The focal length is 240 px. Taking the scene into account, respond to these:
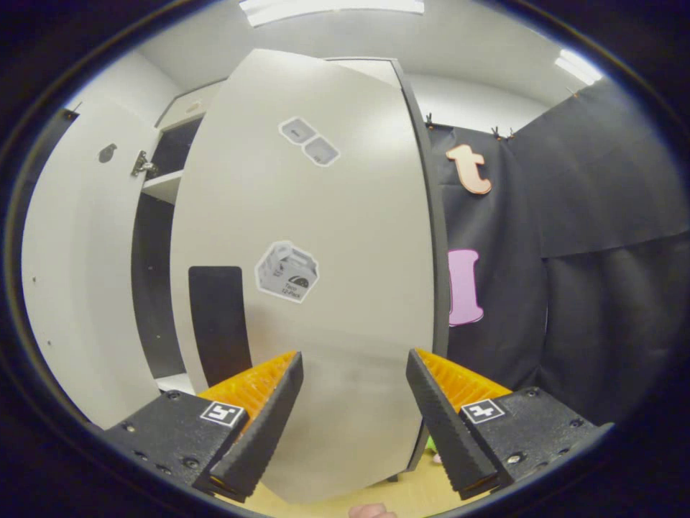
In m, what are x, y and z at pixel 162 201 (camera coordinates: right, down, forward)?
(-0.396, -0.144, 0.366)

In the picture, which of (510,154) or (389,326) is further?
(510,154)

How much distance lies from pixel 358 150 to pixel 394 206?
9.2 centimetres

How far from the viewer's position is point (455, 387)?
9.1 centimetres

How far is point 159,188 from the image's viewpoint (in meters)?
0.313

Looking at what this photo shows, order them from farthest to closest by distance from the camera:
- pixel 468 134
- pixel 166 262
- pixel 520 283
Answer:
pixel 468 134
pixel 520 283
pixel 166 262

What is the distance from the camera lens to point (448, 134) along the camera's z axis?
0.873 metres

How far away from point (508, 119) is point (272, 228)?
151.3cm

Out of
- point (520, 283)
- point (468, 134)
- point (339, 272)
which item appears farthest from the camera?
point (468, 134)

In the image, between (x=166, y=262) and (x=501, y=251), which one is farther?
(x=501, y=251)

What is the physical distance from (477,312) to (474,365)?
0.259m

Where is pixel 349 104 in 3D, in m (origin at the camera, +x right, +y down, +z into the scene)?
(0.006, -0.251, 0.260)

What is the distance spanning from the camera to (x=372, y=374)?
0.755ft

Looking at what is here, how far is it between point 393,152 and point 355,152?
5.0cm

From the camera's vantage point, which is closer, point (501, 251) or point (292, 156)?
point (292, 156)

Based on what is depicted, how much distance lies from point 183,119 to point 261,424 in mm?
545

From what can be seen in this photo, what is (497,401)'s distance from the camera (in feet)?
0.206

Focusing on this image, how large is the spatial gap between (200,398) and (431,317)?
0.244 m

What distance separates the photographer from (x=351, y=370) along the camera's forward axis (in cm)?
22.7

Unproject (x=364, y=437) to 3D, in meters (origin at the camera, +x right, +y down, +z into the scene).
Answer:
(0.025, 0.269, 0.219)

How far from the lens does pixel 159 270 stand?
36.5 centimetres

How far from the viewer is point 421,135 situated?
0.883 ft

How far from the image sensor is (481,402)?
6.5 cm
